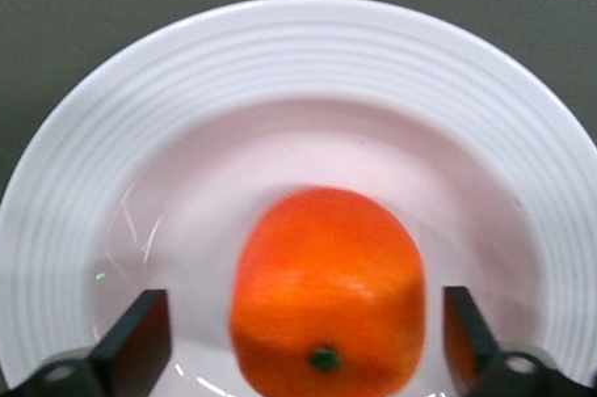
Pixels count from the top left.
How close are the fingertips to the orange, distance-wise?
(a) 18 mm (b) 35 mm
b

